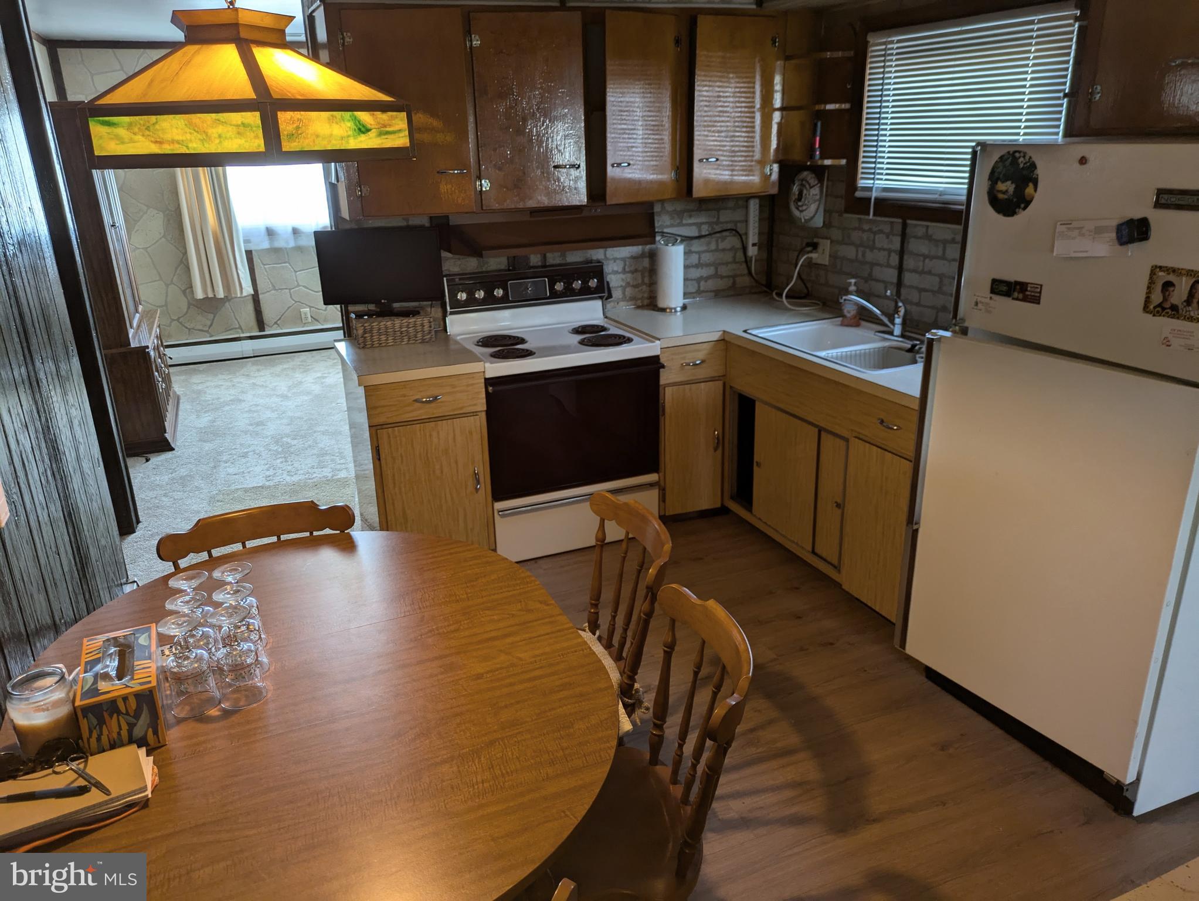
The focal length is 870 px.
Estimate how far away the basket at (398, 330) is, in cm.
378.1
